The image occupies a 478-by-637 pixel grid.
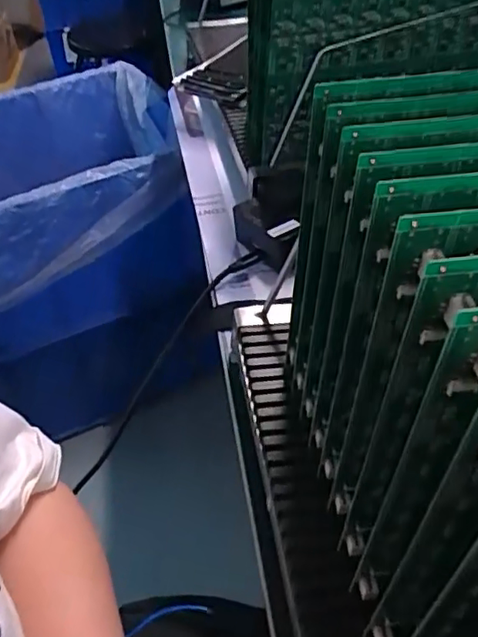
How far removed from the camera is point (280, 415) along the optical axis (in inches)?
13.39

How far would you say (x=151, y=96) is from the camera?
3.565 ft

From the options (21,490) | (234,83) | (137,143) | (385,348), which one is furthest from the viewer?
(137,143)

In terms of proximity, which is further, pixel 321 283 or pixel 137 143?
pixel 137 143

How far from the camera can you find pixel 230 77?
2.017 ft

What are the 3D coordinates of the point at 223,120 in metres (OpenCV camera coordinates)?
(-0.017, -0.212, 0.632)

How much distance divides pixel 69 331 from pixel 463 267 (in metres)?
0.966

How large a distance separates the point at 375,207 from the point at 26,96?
1.117 meters

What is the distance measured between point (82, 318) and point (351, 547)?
857 millimetres

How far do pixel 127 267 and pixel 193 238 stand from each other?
126 mm

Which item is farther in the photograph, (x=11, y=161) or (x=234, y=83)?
(x=11, y=161)

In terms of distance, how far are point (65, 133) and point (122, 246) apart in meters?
0.347

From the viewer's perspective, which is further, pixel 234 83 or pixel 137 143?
pixel 137 143

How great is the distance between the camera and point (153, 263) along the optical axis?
1025mm

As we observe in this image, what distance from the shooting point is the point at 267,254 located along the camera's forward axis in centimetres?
48.2

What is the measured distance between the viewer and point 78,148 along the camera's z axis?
46.78 inches

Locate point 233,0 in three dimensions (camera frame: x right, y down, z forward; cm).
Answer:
(-1.0, -48.2, 89.5)

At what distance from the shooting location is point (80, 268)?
0.983m

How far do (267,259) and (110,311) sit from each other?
635 mm

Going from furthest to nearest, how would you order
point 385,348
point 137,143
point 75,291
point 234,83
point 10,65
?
1. point 10,65
2. point 137,143
3. point 75,291
4. point 234,83
5. point 385,348

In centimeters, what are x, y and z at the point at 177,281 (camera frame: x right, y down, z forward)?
(-11.1, -6.6, 104.9)

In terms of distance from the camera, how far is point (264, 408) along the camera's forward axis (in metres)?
0.341

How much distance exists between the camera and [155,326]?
108.6 cm
